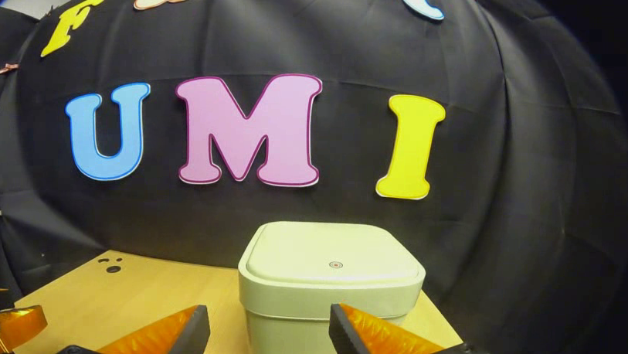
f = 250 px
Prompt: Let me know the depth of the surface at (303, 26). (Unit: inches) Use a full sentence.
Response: From the viewpoint of this photo, the surface at (303, 26) is 20.0 inches away.

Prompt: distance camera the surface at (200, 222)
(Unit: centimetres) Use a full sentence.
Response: The estimated depth of the surface at (200, 222) from the camera is 62.4 centimetres.

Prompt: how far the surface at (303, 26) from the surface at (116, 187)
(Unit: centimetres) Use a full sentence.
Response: distance from the surface at (303, 26) to the surface at (116, 187) is roughly 72.0 centimetres

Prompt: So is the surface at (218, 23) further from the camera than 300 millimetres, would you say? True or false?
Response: True

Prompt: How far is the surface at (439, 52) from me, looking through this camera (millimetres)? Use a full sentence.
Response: The surface at (439, 52) sits 539 millimetres from the camera.

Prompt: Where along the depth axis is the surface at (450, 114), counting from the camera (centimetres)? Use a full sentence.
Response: The distance from the camera to the surface at (450, 114) is 57.9 centimetres.

